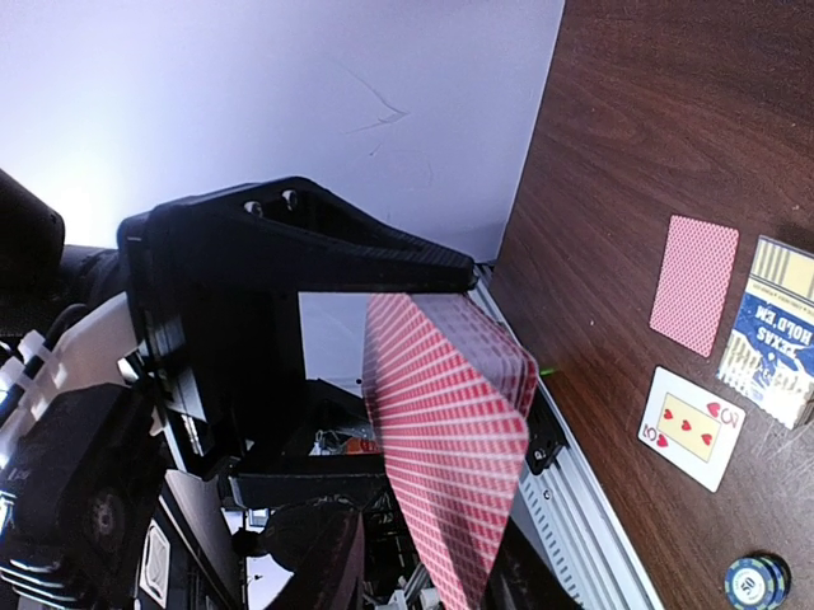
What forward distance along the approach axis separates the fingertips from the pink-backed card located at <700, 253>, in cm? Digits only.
18.3
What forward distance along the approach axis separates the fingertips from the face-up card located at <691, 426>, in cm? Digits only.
13.5
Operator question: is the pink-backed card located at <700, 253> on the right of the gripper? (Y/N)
Y
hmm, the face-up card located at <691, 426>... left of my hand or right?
right
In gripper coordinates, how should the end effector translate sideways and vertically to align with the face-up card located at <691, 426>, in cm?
right: 19.5 / down: 9.5
